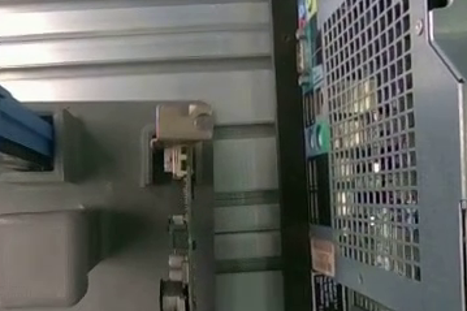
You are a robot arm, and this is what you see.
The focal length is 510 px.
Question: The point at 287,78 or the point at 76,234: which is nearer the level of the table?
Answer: The point at 287,78

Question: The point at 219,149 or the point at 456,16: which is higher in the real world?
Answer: The point at 456,16

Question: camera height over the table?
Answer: 0.300 meters

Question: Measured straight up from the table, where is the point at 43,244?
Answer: 0.142 meters

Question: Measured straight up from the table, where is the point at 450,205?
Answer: 0.159 meters

